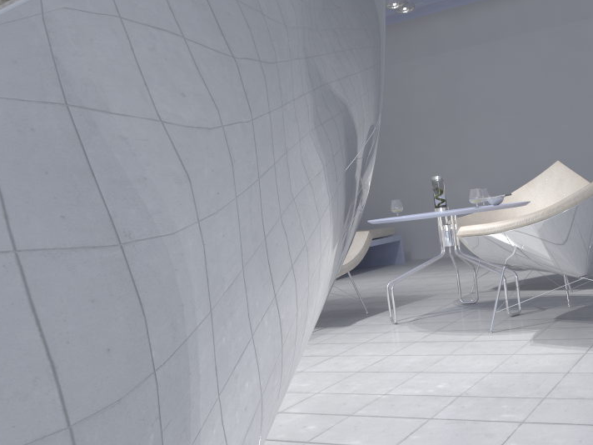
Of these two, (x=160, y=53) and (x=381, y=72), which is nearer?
(x=160, y=53)

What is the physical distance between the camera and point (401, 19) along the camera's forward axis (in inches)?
295

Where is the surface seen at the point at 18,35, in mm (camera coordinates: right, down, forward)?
(-68, -46, 183)

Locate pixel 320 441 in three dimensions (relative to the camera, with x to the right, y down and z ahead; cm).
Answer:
(6, 57, 192)

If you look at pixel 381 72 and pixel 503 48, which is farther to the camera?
pixel 503 48

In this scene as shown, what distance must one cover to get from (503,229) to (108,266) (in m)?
2.81

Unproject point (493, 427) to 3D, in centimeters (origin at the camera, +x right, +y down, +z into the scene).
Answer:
(50, 52, 185)

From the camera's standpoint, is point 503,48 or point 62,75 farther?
point 503,48

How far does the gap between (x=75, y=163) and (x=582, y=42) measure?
7524 millimetres

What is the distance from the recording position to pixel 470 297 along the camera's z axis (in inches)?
173

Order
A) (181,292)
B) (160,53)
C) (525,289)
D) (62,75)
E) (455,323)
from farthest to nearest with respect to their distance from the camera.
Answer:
(525,289), (455,323), (181,292), (160,53), (62,75)

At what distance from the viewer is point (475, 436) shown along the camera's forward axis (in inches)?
71.0

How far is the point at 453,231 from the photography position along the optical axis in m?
3.74

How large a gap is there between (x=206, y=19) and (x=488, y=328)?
3.20 meters

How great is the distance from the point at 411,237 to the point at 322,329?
4395 millimetres

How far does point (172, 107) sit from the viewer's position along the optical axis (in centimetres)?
24

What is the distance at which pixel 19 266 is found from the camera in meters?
0.21

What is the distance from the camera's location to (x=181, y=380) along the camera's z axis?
1.02 ft

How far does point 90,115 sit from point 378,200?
26.6 ft

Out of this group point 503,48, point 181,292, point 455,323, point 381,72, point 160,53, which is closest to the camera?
point 160,53

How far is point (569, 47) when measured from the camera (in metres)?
7.07

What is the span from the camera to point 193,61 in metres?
0.24

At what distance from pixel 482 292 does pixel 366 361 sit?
1888 millimetres
